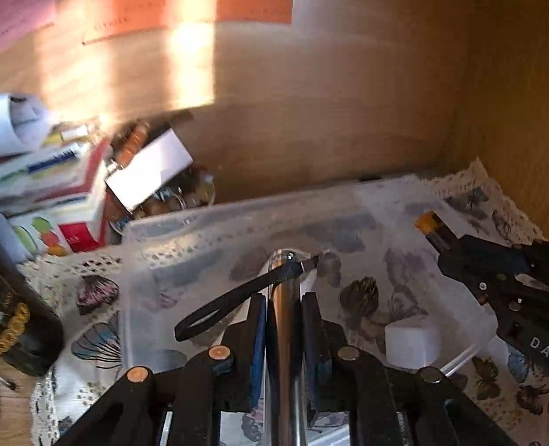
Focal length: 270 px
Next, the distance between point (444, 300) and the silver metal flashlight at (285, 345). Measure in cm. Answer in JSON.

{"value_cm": 19.1}

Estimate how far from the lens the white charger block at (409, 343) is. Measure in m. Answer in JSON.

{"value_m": 0.150}

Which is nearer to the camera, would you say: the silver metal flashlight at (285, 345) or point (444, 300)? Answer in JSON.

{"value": "silver metal flashlight at (285, 345)"}

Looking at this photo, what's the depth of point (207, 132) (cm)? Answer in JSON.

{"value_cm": 27.2}

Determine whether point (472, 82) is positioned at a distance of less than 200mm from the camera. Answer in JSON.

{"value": false}

